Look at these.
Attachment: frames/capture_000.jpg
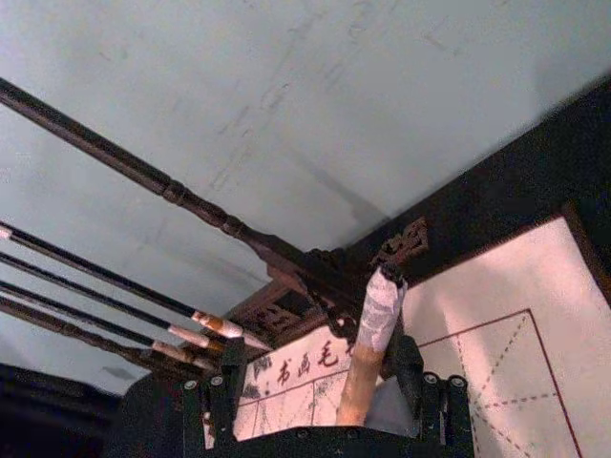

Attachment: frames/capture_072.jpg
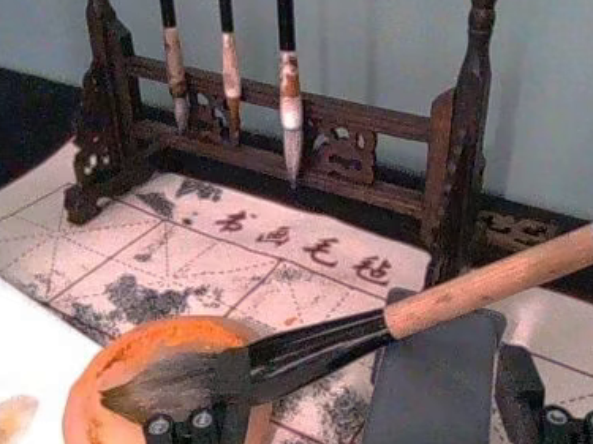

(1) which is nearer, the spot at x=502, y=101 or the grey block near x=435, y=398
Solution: grey block near x=435, y=398
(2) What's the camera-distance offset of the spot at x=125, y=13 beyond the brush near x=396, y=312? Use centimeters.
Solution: 34.6
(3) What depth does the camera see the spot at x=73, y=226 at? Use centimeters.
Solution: 44.8
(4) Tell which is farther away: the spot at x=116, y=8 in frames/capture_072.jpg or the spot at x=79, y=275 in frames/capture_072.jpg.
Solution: spot at x=116, y=8 in frames/capture_072.jpg
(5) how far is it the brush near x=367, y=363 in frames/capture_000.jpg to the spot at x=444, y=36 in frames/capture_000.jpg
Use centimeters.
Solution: 22.8
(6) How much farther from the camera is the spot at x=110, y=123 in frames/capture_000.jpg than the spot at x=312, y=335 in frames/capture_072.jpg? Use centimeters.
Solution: 8.9
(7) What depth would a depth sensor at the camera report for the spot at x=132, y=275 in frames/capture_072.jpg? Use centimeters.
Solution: 39.7
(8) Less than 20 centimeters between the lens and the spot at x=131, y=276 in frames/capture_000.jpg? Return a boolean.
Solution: false
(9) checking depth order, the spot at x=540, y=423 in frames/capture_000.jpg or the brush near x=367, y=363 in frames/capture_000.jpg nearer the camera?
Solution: brush near x=367, y=363 in frames/capture_000.jpg
